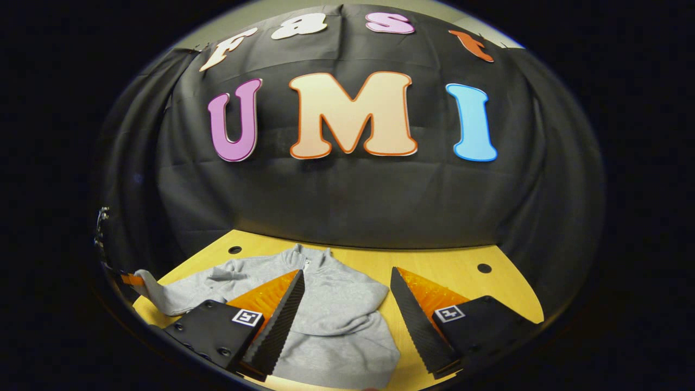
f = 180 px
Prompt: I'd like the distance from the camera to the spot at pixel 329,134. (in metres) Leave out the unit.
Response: 0.470

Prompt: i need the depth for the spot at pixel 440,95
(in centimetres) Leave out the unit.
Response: 39.2

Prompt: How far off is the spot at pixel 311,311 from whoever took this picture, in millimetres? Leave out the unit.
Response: 276

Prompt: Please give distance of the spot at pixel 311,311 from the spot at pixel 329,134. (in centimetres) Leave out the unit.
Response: 50.4

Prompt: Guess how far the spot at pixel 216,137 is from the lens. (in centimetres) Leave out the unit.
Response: 45.6

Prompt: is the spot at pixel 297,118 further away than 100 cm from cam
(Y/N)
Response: N

